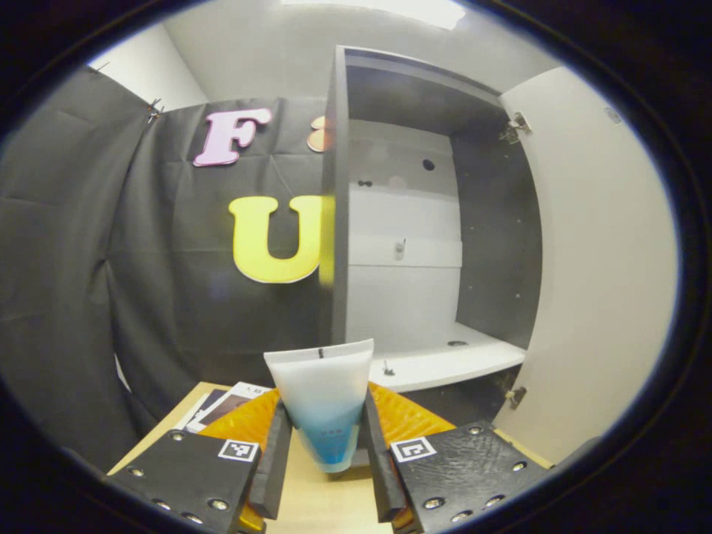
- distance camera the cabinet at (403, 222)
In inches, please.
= 24
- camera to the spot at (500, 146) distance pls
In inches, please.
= 16
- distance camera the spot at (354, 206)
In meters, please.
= 0.58
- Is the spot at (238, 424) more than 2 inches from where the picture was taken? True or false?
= True.
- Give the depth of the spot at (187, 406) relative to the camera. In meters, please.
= 0.49
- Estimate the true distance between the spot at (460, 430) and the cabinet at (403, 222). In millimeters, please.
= 578
